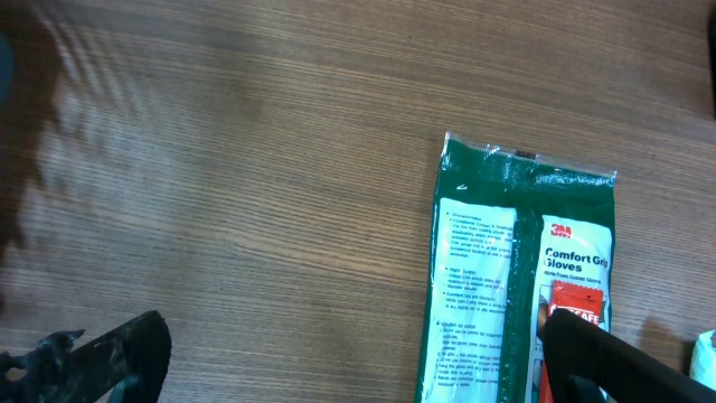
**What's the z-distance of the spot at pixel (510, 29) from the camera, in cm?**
27.2 centimetres

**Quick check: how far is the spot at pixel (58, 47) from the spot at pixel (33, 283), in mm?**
145 millimetres

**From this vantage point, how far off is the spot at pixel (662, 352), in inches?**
10.0 inches

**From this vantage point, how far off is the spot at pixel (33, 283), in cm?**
20.5 centimetres

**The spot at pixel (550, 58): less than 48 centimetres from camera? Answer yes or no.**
yes

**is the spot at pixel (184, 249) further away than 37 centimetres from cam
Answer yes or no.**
no

